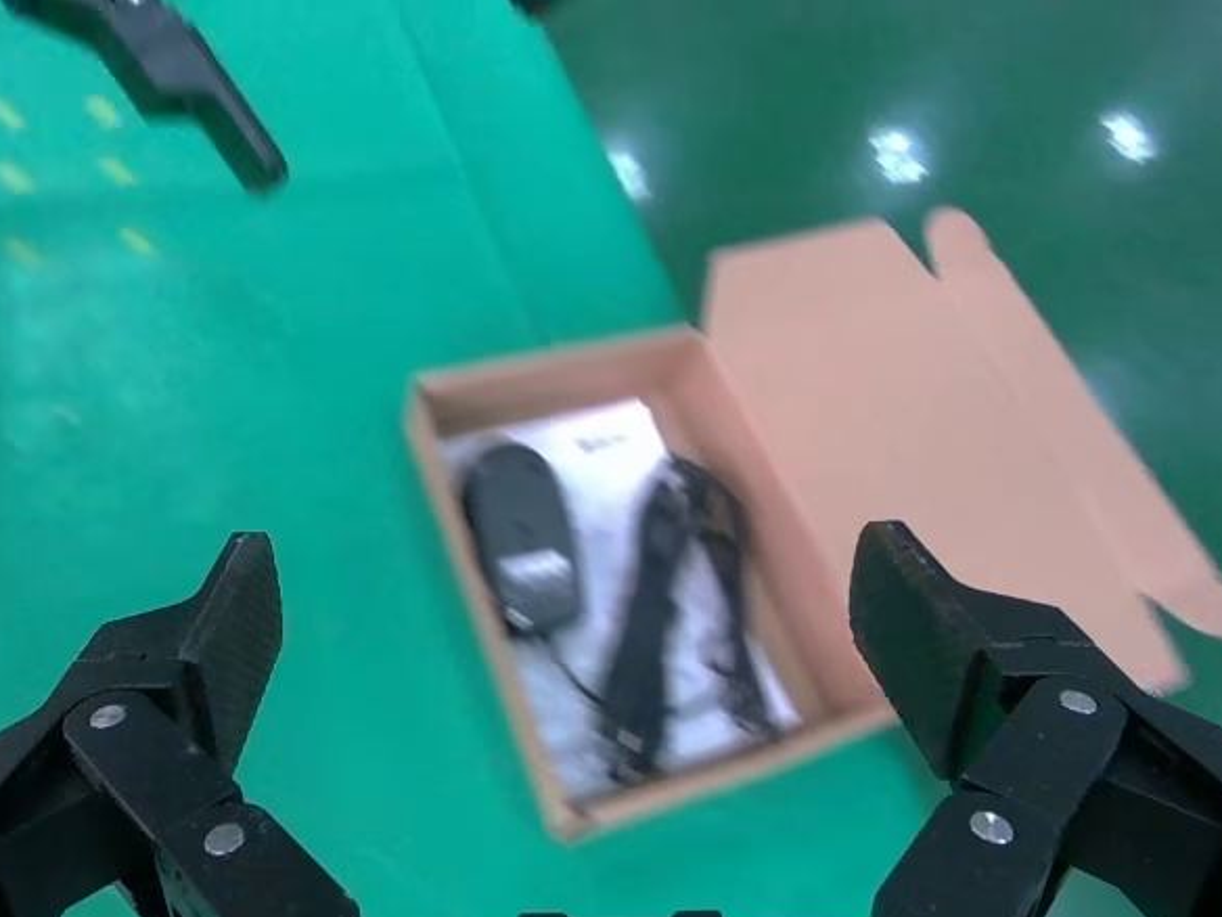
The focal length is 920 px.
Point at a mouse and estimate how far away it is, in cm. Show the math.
Location: (526, 537)
Endpoints: (495, 447), (555, 628)
Apparent span = √((555 − 495)² + (628 − 447)²) = 191 px
Real span ≈ 10.4 cm
Depth = focal length × real span / apparent span = 920 × 10.4 / 191 = 50.1 cm
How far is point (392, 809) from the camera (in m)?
0.435
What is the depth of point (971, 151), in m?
0.680
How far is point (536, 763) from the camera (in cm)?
44.7
